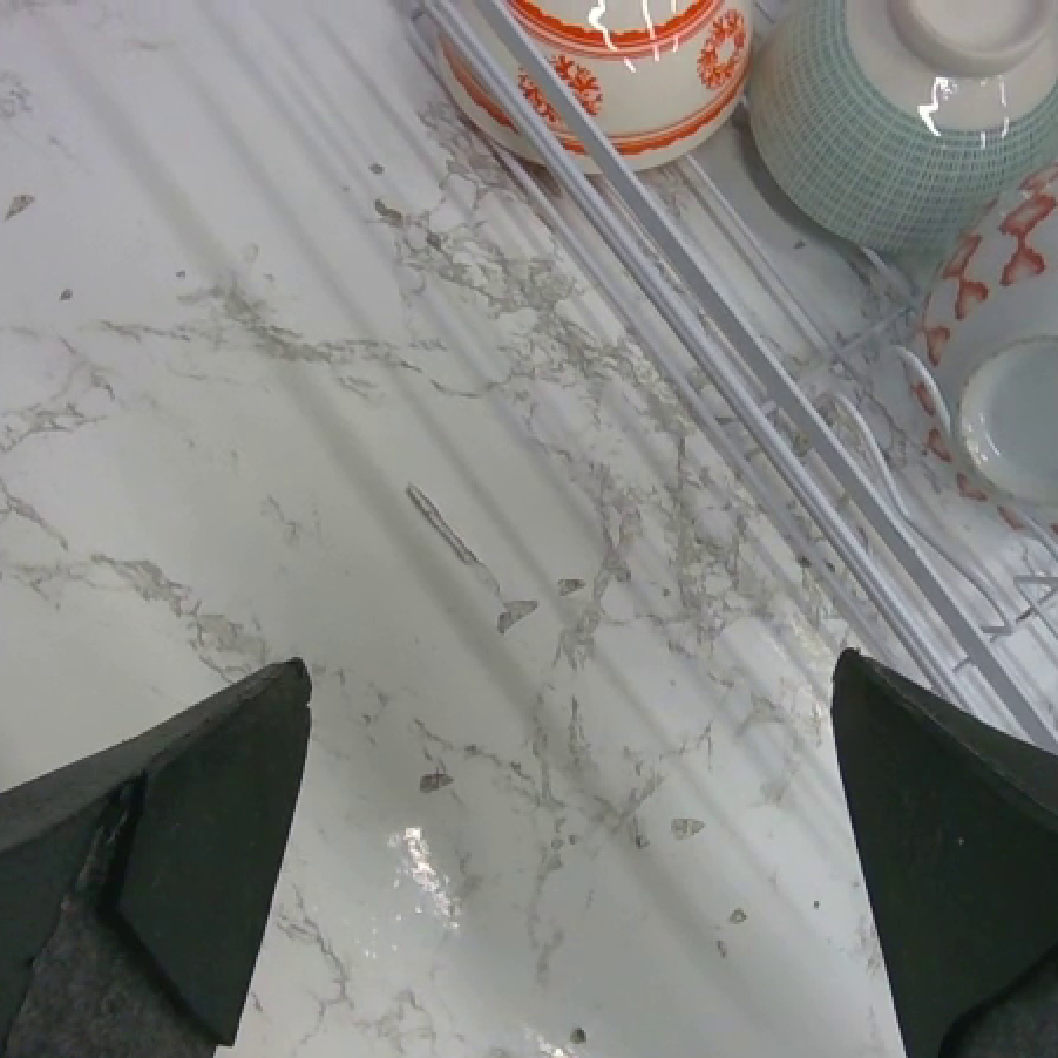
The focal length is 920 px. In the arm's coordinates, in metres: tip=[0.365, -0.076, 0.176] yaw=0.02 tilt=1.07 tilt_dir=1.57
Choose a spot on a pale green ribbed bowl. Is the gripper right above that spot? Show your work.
Pale green ribbed bowl: at (890, 186)
Spot straight below the gripper: (555, 713)
Error right in the image ~ 0.109 m
Error up in the image ~ 0.169 m
Image right, in the arm's axes = (cos(yaw), sin(yaw)) = (cos(0.02), sin(0.02)) = (1.000, 0.020)
Image up, in the arm's axes = (-sin(yaw), cos(yaw)) = (-0.020, 1.000)
Move = error right * image right + error up * image up = 0.109 * (1.000, 0.020) + 0.169 * (-0.020, 1.000) = (0.106, 0.171) m
New position = tip + move = (0.365, -0.076) + (0.106, 0.171) = (0.471, 0.095) m
Distance to move = sqrt(0.106**2 + 0.171**2) = 0.201 m
Lined up (within 0.02 m)? 0.201 >= 0.02, so no
